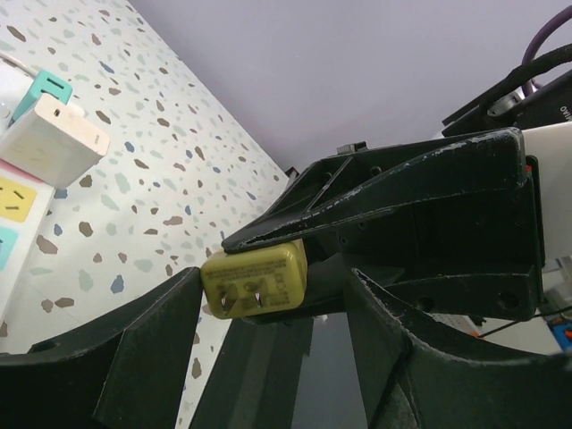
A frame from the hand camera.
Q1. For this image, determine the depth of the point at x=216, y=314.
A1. approx. 0.147 metres

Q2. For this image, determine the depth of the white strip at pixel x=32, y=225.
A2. approx. 0.258 metres

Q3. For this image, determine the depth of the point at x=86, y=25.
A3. approx. 0.487 metres

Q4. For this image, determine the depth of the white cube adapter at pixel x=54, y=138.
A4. approx. 0.254 metres

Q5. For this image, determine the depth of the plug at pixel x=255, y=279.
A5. approx. 0.141 metres

